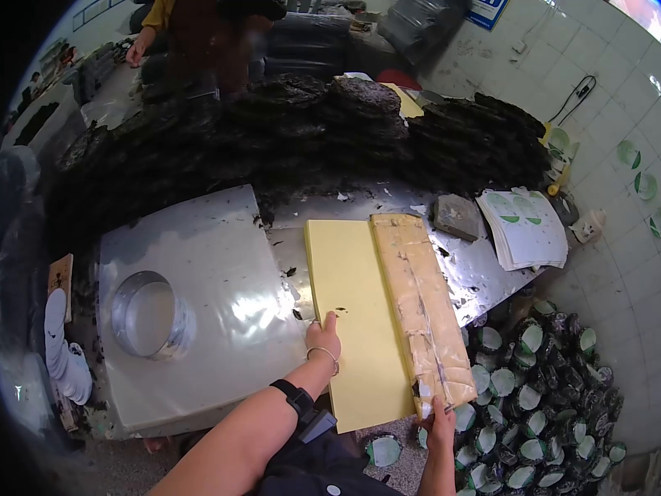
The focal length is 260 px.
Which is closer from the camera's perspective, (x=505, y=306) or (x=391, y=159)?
(x=391, y=159)

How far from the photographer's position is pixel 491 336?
115.7cm

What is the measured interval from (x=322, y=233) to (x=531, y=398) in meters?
1.496

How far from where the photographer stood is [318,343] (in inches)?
17.38

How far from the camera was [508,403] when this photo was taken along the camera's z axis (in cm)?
101.0

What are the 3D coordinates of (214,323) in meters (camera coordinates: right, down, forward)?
(-0.243, 0.150, 0.473)

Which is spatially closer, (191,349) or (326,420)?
(326,420)

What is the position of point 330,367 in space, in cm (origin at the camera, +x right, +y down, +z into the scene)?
(-0.4, 20.0, 39.6)

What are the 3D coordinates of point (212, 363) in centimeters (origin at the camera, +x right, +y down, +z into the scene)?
(-25.1, 22.8, 44.3)

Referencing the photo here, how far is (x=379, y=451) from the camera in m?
0.871

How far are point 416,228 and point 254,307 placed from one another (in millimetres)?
448

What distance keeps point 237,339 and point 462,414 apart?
1204 mm

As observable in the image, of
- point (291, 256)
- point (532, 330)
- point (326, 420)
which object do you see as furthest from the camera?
point (532, 330)

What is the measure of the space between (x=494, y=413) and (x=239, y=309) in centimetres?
136.2

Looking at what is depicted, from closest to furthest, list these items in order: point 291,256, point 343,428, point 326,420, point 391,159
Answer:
point 326,420 → point 343,428 → point 291,256 → point 391,159

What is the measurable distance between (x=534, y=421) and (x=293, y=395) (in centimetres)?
149.9

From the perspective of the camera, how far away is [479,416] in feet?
3.165

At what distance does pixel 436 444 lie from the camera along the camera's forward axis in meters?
0.357

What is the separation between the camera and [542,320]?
116.9cm

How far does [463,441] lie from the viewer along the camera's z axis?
0.966 meters

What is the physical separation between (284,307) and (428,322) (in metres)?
0.319

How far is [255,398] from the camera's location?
304mm
